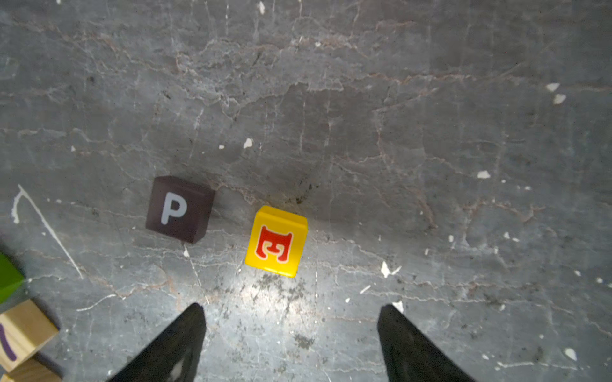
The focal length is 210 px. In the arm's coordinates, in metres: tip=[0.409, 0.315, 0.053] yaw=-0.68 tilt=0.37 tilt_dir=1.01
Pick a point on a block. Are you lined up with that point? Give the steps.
Block: pixel (279, 232)
Going straight down, the gripper lands at: (299, 269)
Offset right in the image ≈ -0.011 m
Offset up in the image ≈ 0.027 m
Image right, in the arm's axes = (cos(yaw), sin(yaw)) = (cos(-0.68), sin(-0.68)) = (0.778, -0.629)
Image up, in the arm's axes = (-sin(yaw), cos(yaw)) = (0.629, 0.778)
Move = offset right × image right + offset up × image up = -0.011 × (0.778, -0.629) + 0.027 × (0.629, 0.778) = (0.008, 0.028) m
Target = tip + move = (0.409, 0.315) + (0.008, 0.028) = (0.417, 0.343) m
Length of the move = √(0.008² + 0.028²) = 0.029 m
Lined up (within 0.02 m)? 0.029 ≥ 0.02, so no
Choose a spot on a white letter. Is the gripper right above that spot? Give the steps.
White letter: pixel (171, 196)
Going straight down, the gripper lands at: (299, 269)
Offset right in the image ≈ -0.071 m
Offset up in the image ≈ 0.044 m
Image right, in the arm's axes = (cos(yaw), sin(yaw)) = (cos(-0.68), sin(-0.68)) = (0.778, -0.629)
Image up, in the arm's axes = (-sin(yaw), cos(yaw)) = (0.629, 0.778)
Move = offset right × image right + offset up × image up = -0.071 × (0.778, -0.629) + 0.044 × (0.629, 0.778) = (-0.028, 0.079) m
Target = tip + move = (0.409, 0.315) + (-0.028, 0.079) = (0.381, 0.394) m
Length of the move = √((-0.028)² + 0.079²) = 0.084 m
Lined up (within 0.02 m)? 0.084 ≥ 0.02, so no
